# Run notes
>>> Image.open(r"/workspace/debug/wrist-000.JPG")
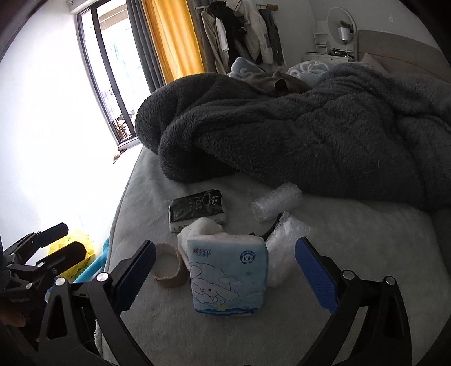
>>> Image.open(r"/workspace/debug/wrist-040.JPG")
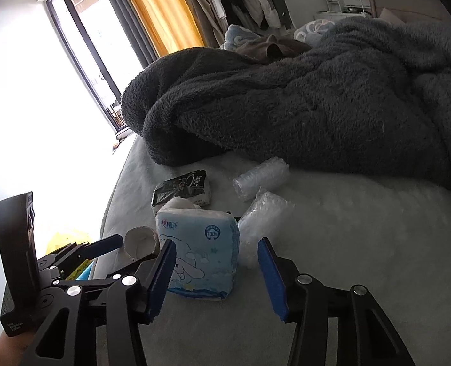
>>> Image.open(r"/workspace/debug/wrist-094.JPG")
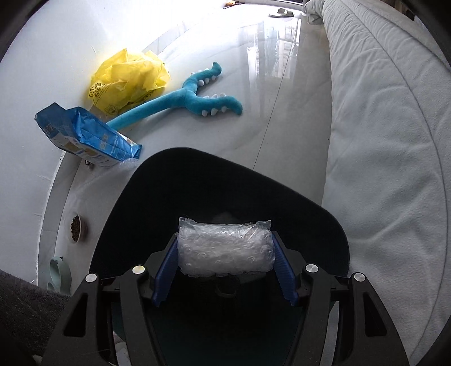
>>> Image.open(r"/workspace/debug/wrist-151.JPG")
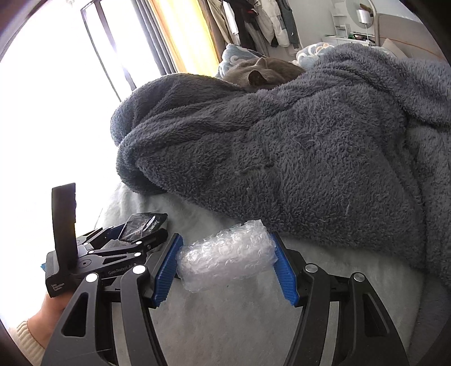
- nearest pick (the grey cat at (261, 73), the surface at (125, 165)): The surface at (125, 165)
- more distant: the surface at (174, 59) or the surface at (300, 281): The surface at (174, 59)
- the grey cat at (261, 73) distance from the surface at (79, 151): 1541 millimeters
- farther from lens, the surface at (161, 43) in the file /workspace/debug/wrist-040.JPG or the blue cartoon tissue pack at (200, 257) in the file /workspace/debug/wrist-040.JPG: The surface at (161, 43) in the file /workspace/debug/wrist-040.JPG
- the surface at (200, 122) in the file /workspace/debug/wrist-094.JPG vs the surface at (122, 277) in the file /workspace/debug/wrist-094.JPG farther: The surface at (200, 122) in the file /workspace/debug/wrist-094.JPG
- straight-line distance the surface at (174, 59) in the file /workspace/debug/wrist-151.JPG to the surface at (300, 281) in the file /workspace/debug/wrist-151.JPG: 1899 millimeters
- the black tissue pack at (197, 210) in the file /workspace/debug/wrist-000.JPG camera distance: 215 millimeters
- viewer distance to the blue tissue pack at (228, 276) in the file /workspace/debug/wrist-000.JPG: 110 millimeters
